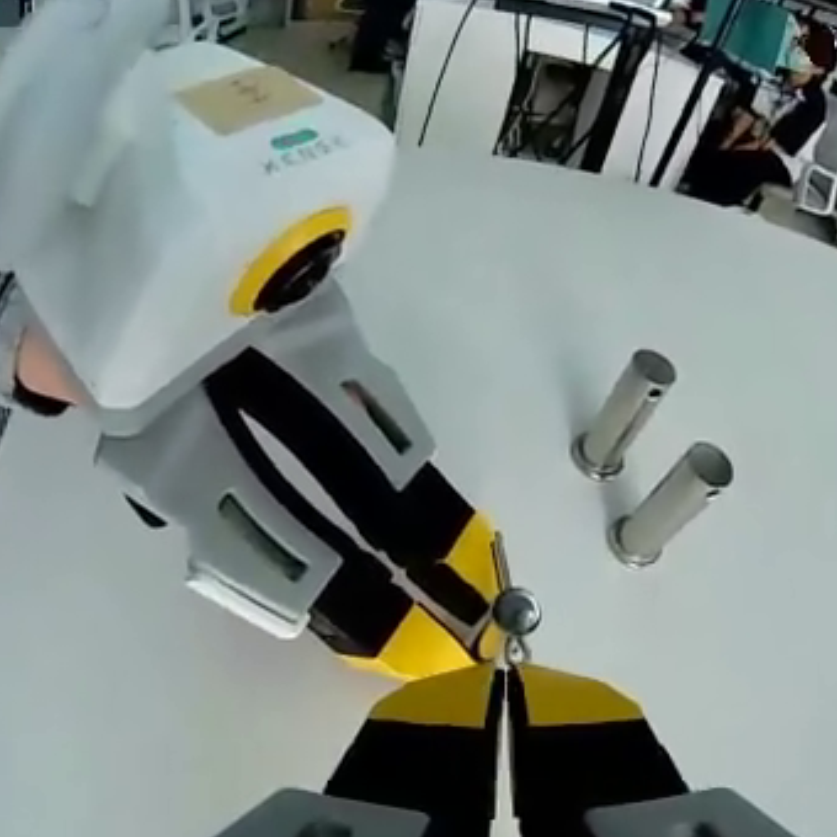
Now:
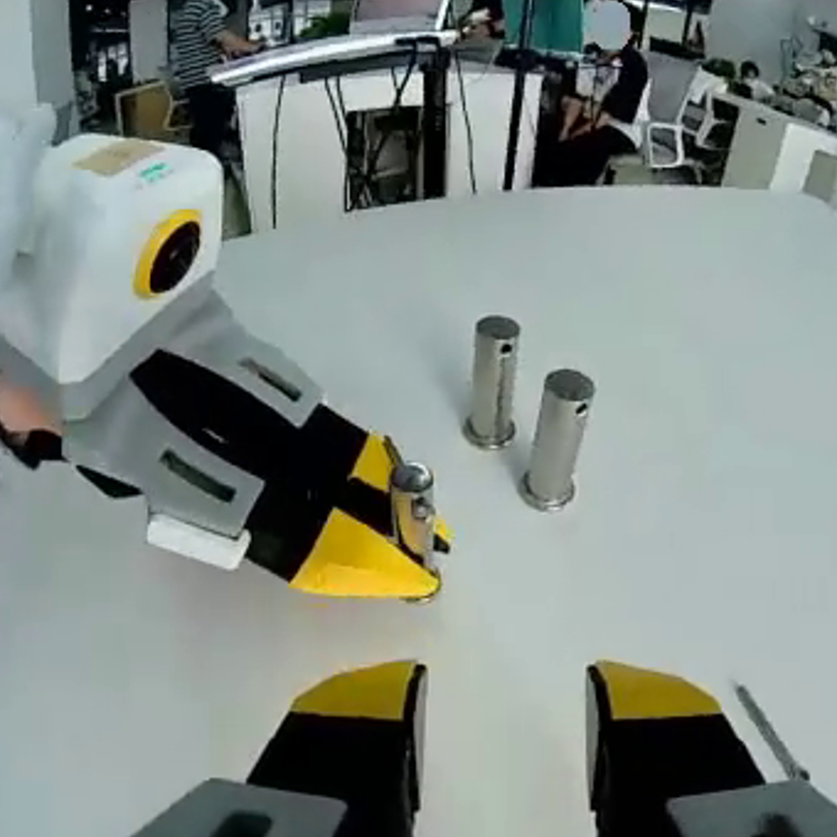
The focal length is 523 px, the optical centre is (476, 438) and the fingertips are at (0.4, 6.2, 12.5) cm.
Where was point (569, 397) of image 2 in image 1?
[707, 479]
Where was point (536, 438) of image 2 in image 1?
[651, 495]
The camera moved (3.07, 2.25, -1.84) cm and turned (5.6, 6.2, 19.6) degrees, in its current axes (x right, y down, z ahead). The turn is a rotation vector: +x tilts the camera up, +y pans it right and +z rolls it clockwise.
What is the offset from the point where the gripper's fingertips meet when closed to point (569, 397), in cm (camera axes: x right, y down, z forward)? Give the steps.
Same point in image 1: (707, 479)
Lens distortion: too large to triangulate
Depth ≈ 19.4 cm
Right of the camera = (x - centre x) × depth / focal length = (569 - 476) × 19.4 / 523 = 3.4 cm
Down from the camera = (y - centre y) × depth / focal length = (397 - 438) × 19.4 / 523 = -1.5 cm
Offset = (right, down, depth) - fingertips = (3.4, -1.5, 19.4) - (0.4, 6.2, 12.5) = (3.0, -7.7, 6.9) cm
Would the fingertips close on that exact spot? no
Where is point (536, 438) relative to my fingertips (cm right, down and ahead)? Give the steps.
Same point in image 1: (651, 495)
Lens distortion: too large to triangulate
Depth ≈ 21.9 cm
Right of the camera = (x - centre x) × depth / focal length = (536 - 476) × 21.9 / 523 = 2.5 cm
Down from the camera = (y - centre y) × depth / focal length = (438 - 438) × 21.9 / 523 = 0.0 cm
Offset = (right, down, depth) - fingertips = (2.5, 0.0, 21.9) - (0.4, 6.2, 12.5) = (2.1, -6.2, 9.4) cm
Would the fingertips close on that exact spot? no
